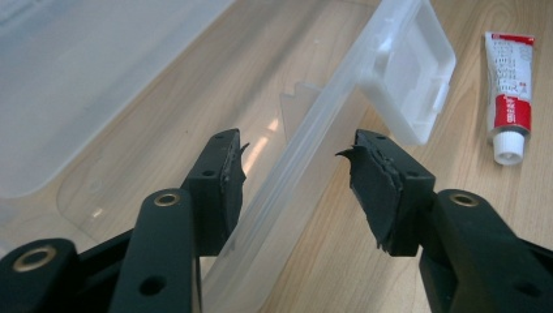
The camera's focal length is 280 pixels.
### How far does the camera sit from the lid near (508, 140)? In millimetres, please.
169 mm

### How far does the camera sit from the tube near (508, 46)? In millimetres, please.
225 mm

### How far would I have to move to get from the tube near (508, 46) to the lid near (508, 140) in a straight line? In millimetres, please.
106 mm

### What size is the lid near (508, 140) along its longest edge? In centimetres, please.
2.0 cm

